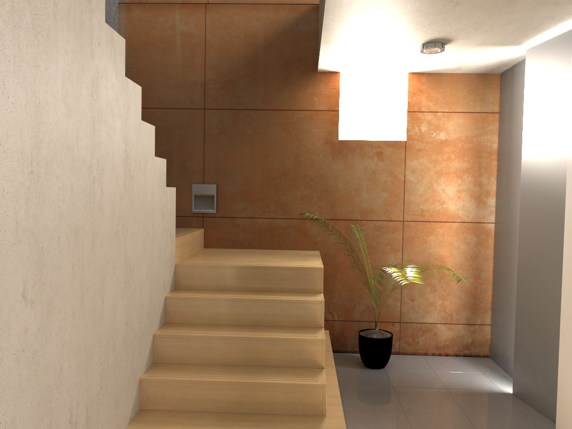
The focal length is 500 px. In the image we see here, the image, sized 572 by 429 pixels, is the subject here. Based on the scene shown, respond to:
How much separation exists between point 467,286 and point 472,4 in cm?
253

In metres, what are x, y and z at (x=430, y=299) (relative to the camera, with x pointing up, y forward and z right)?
(-0.77, 4.45, 1.30)

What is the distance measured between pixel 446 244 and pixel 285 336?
206 cm

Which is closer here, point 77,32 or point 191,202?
point 77,32

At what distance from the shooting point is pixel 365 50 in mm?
3732

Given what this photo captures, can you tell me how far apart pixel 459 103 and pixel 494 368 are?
230 cm

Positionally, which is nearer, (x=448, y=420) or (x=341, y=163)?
(x=448, y=420)

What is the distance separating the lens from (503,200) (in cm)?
423

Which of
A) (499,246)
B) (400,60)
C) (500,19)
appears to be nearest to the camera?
(500,19)

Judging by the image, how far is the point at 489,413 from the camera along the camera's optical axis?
3.30 metres

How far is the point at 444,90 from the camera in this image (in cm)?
437

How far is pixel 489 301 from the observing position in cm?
443

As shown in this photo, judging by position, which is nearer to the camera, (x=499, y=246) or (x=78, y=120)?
(x=78, y=120)

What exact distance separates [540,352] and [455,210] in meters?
1.46

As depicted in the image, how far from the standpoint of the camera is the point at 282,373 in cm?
289

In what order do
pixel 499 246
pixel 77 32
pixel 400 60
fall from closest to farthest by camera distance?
pixel 77 32 → pixel 400 60 → pixel 499 246

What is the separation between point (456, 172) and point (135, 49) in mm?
3072

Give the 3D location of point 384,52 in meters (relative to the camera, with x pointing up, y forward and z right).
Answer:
(1.23, 3.77, 0.75)

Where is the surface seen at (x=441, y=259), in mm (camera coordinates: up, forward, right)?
(-403, 4435, 1388)

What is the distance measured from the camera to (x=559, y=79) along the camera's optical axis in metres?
3.18

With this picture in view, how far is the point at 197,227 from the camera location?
14.8 ft

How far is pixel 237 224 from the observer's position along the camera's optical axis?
449 cm

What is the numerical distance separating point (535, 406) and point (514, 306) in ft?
2.69
